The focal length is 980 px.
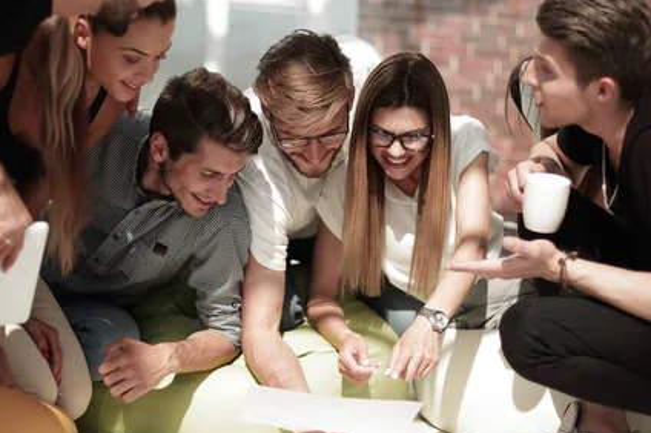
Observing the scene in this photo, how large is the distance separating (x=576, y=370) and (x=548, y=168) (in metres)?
0.49

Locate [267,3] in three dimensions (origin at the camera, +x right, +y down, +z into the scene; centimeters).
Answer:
(-33, -121, 555)

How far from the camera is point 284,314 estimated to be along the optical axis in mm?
2459

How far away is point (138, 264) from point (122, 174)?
21 cm

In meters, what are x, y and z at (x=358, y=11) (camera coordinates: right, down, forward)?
(0.19, -1.20, 5.71)

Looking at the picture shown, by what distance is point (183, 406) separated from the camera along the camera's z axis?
7.04ft

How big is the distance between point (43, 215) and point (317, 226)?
701 millimetres

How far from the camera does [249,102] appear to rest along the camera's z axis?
2148mm

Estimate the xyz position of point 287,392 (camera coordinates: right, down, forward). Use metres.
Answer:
(-0.07, 0.32, 1.79)

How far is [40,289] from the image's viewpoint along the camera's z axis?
2.09 m

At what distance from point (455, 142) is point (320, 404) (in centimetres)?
77

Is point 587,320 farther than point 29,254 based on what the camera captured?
Yes

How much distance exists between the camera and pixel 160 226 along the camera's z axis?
2.20 m

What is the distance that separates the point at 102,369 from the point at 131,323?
0.89 ft

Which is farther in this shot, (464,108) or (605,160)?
(464,108)

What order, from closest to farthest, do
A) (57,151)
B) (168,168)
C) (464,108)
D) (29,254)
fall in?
(29,254)
(57,151)
(168,168)
(464,108)

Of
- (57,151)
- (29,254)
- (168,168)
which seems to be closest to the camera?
(29,254)

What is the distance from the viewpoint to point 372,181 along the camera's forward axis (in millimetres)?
2244

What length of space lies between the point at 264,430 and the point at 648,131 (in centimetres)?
102

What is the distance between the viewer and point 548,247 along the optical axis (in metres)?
1.78

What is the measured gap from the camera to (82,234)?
222cm

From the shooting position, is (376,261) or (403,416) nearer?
(403,416)

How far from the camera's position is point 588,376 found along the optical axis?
1.85 meters
